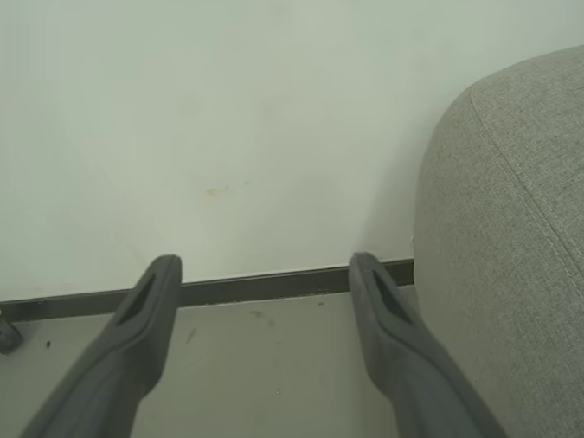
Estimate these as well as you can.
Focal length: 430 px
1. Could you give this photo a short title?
Gripper facing a plain wall
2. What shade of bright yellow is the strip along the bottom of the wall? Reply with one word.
Dark
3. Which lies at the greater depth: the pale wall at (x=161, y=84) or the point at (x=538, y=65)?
The pale wall at (x=161, y=84).
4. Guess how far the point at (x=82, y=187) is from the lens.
0.565 meters.
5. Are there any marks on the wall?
Yes, a few faint ones.
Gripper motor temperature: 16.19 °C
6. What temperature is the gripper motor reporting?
The gripper motor is reporting 16.19 °C.
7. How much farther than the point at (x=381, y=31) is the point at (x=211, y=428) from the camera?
0.090 meters.
